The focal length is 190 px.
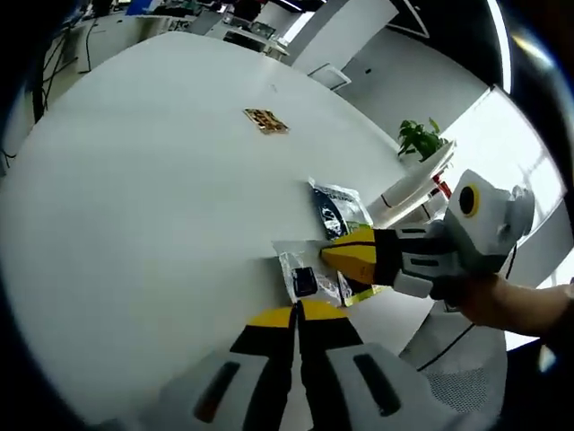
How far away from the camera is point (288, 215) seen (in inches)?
7.48

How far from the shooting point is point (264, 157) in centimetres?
22.0

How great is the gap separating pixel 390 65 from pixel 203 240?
3.603m

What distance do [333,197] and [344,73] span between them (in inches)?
149.83

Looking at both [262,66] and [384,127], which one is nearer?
[262,66]

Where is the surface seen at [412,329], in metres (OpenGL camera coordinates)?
(0.182, -0.173, -0.201)

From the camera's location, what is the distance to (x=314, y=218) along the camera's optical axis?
0.209 meters

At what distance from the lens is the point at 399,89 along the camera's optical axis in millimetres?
2073

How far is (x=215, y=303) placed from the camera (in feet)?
0.354

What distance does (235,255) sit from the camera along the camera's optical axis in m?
0.136

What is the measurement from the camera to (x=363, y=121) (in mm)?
938

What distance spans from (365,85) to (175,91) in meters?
3.391

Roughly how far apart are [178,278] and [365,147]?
0.591 metres

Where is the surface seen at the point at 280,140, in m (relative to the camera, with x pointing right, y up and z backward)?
(-0.015, 0.109, -0.265)

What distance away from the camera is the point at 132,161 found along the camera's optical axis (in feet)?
0.387

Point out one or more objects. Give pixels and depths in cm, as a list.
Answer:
- desk (143, 197): 11.3 cm

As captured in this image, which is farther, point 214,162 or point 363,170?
point 363,170

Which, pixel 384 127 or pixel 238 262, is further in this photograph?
pixel 384 127
